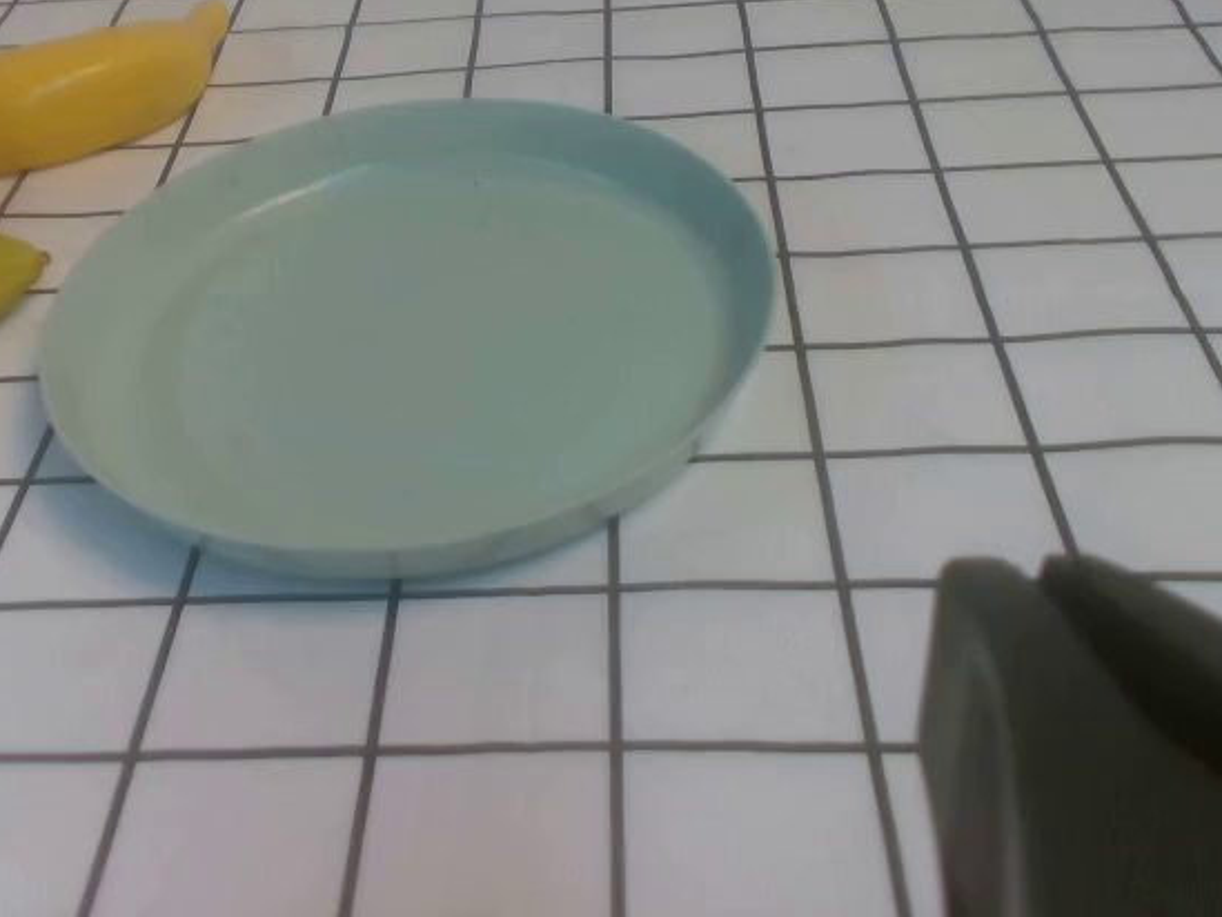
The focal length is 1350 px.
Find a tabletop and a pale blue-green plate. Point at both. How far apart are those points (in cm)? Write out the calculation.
Tabletop: pixel (929, 116), depth ≈ 43.9 cm
Pale blue-green plate: pixel (406, 326), depth ≈ 37.5 cm
Gap across the image ≈ 17.9 cm
Depth gap = 43.9 − 37.5 = 6.4 cm
Straight-line distance = √(gap across the image² + depth gap²) = √(17.9² + 6.4²) = 19.0 cm
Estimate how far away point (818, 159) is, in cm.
42.5
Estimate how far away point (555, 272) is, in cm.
38.7
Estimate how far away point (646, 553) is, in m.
0.306
